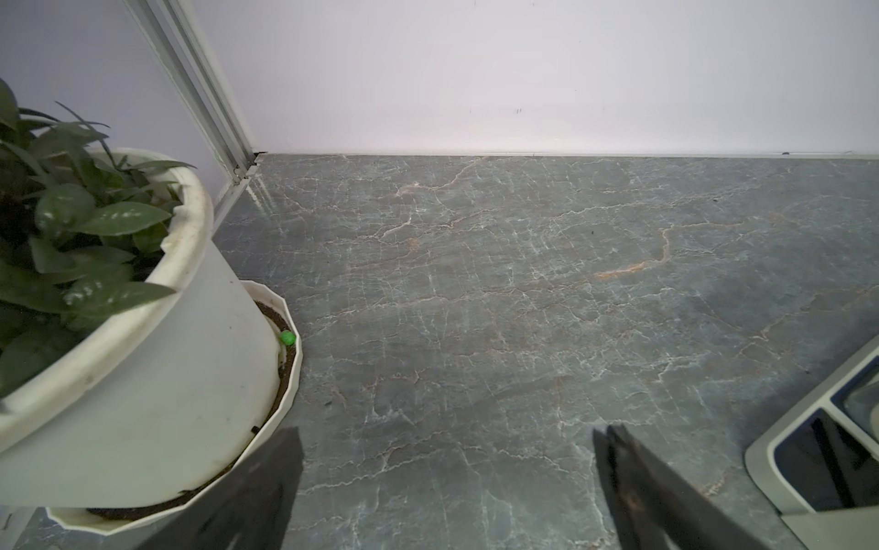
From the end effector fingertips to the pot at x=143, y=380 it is 13 cm.
